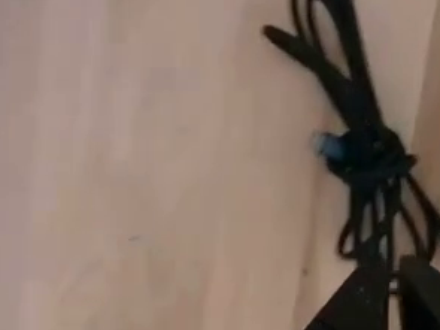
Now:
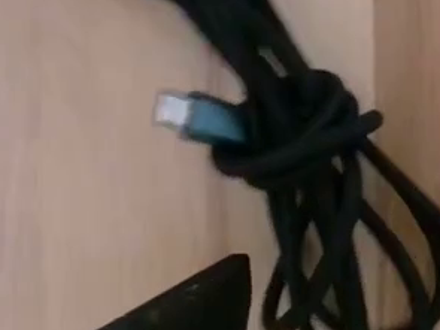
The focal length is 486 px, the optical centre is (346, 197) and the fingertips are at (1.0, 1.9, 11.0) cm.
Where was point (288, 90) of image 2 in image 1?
[371, 134]
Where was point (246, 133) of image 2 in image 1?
[345, 156]
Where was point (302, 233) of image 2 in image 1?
[363, 208]
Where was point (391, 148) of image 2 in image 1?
[419, 176]
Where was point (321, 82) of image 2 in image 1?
[389, 138]
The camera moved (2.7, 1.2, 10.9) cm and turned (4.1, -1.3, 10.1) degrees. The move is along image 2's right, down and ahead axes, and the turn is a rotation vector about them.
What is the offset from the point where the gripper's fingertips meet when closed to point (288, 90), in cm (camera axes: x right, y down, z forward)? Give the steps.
Match in image 1: (371, 134)
Lens distortion: small
With the camera's turn undone = (371, 134) rotated by (-4.1, 1.3, -10.1) degrees = (373, 165)
Parallax in x = 373 - 288 = 85 px
Pixels from centre = 373 - 346 = 27 px
Depth = (focal length × move right - pixels from centre × move ahead) / parallax = (486 × 2.7 - 27 × 10.9) / 85 = (1312.2 - 294.3) / 85 = 1017.9 / 85 = 12.0 cm
Right of the camera = (x - centre x) × depth / focal length = (288 - 346) × 12.0 / 486 = -1.4 cm
Down from the camera = (y - centre y) × depth / focal length = (90 - 197) × 12.0 / 486 = -2.6 cm
Offset = (right, down, depth) - fingertips = (-1.4, -2.6, 12.0) - (1.0, 1.9, 11.0) = (-2.4, -4.5, 1.0) cm
Would the fingertips close on that exact spot? no
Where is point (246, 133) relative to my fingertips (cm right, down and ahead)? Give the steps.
Match in image 1: (345, 156)
Lens distortion: small
With the camera's turn undone = (345, 156) rotated by (-4.1, 1.3, -10.1) degrees = (352, 191)
Parallax in x = 352 - 246 = 106 px
Pixels from centre = 352 - 346 = 6 px
Depth = (focal length × move right - pixels from centre × move ahead) / parallax = (486 × 2.7 - 6 × 10.9) / 106 = (1312.2 - 65.4) / 106 = 1246.8 / 106 = 11.8 cm
Right of the camera = (x - centre x) × depth / focal length = (246 - 346) × 11.8 / 486 = -2.4 cm
Down from the camera = (y - centre y) × depth / focal length = (133 - 197) × 11.8 / 486 = -1.6 cm
Offset = (right, down, depth) - fingertips = (-2.4, -1.6, 11.8) - (1.0, 1.9, 11.0) = (-3.4, -3.5, 0.8) cm
Would the fingertips close on that exact spot? no
